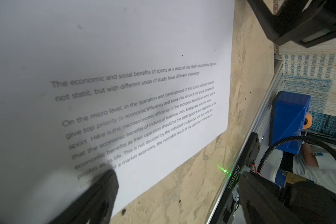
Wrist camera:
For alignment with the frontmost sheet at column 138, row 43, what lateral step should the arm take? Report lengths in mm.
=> 25 mm to the left, roughly.
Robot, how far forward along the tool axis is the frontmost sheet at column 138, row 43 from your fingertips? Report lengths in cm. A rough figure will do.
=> About 3 cm, forward only.
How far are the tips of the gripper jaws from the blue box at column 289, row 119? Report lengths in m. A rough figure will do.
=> 0.37 m in a straight line.
